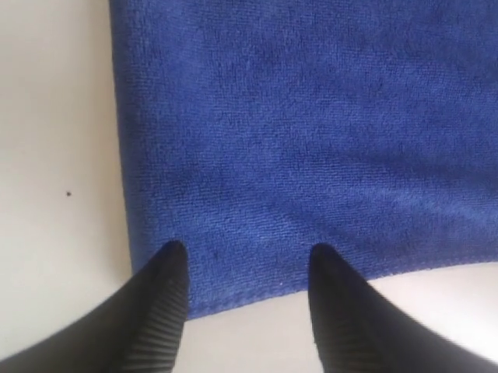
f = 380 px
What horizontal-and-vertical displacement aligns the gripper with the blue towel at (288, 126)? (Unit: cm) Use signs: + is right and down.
[1.8, -3.2]

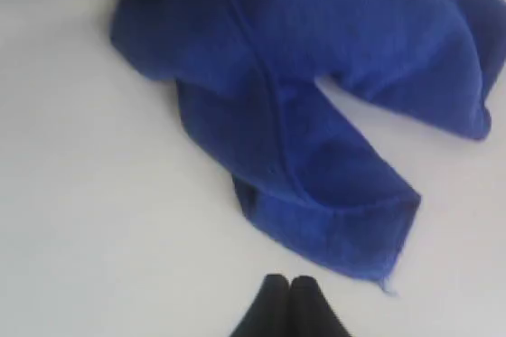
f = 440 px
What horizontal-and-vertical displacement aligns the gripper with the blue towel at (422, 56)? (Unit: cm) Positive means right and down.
[6.4, -5.8]

